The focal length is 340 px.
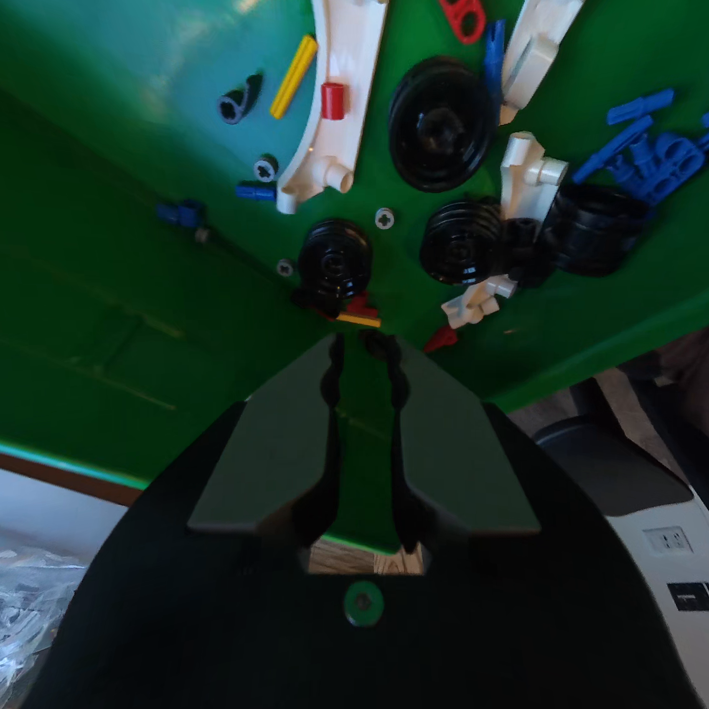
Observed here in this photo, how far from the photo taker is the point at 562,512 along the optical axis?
0.06m

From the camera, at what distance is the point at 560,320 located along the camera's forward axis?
0.14 metres

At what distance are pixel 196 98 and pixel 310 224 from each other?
53 mm

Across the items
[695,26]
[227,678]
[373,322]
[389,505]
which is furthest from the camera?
[373,322]

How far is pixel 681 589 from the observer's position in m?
1.70

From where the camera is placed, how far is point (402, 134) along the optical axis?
0.10 meters

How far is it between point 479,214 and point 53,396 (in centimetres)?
14.5

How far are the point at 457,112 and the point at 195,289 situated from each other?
0.367 feet

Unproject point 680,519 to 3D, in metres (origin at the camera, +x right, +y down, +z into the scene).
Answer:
(1.906, 0.967, 1.849)

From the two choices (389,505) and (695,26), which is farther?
(389,505)

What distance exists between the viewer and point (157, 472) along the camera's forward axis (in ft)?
0.35

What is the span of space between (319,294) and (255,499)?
10.4 cm

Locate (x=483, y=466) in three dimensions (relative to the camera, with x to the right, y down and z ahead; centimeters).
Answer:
(2.9, 2.5, 7.4)

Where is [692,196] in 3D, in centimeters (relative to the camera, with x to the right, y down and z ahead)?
(11.8, -5.5, 11.5)

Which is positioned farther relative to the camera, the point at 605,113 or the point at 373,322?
the point at 373,322

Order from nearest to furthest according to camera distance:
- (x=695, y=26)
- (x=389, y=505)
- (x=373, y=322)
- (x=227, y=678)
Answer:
(x=227, y=678) < (x=695, y=26) < (x=389, y=505) < (x=373, y=322)

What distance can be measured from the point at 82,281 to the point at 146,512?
0.09 m

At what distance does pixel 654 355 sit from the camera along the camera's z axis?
0.43 m

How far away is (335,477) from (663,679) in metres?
0.06

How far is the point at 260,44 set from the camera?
106mm

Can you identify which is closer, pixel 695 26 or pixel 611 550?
pixel 611 550

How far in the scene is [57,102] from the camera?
0.12m

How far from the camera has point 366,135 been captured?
0.396 feet
